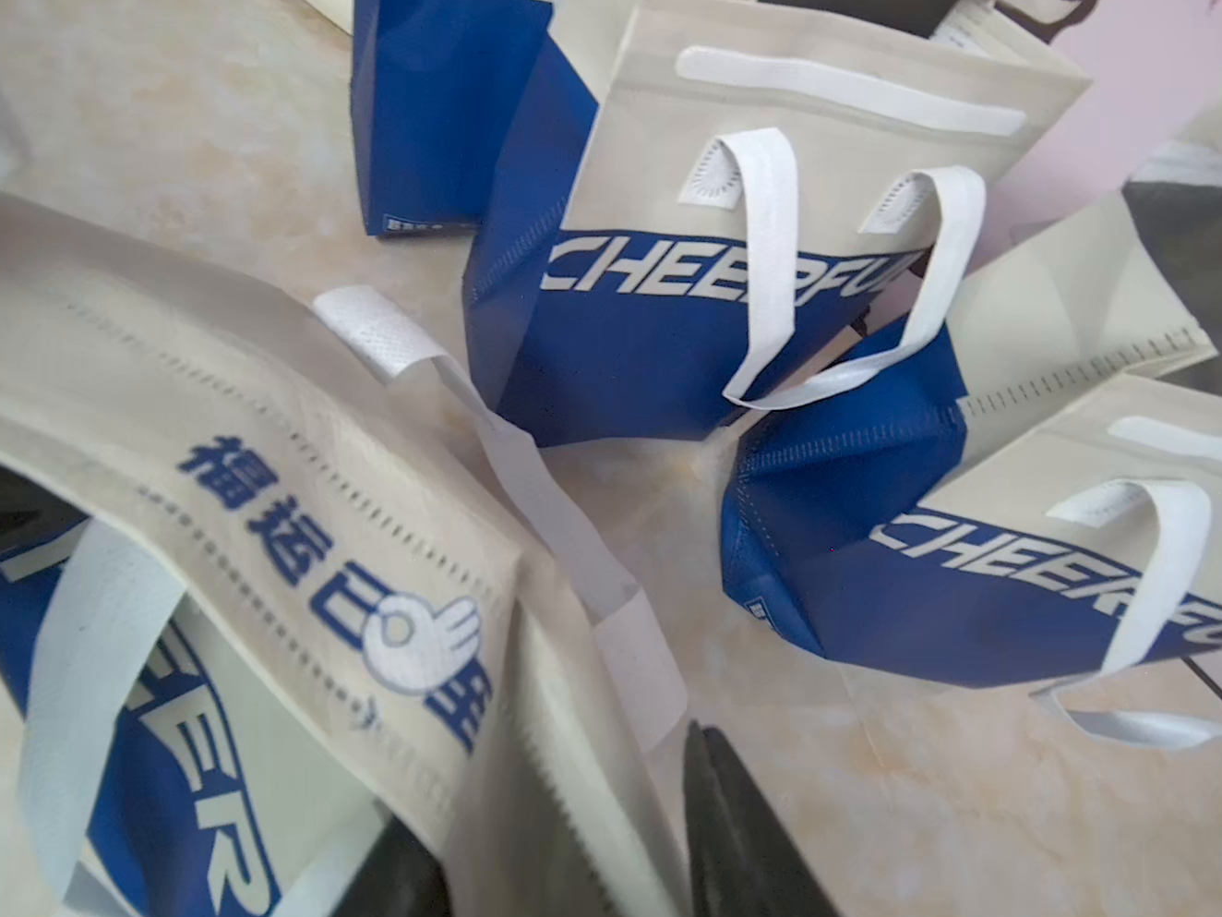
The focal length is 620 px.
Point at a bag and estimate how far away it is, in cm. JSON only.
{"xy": [693, 90], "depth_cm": 19.7}
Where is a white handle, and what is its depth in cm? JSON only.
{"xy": [760, 148], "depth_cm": 21.5}
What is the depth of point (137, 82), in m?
0.432
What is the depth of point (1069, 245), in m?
0.228
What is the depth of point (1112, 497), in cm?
22.4
